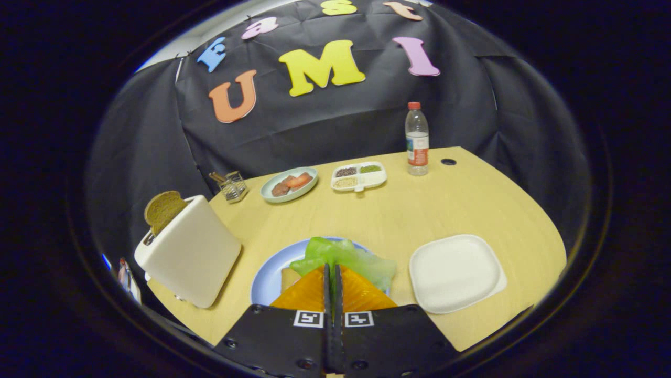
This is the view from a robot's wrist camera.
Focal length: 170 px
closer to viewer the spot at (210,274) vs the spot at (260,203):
The spot at (210,274)
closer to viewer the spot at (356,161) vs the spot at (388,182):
The spot at (388,182)
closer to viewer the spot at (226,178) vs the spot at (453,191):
The spot at (453,191)
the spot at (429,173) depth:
43.8cm
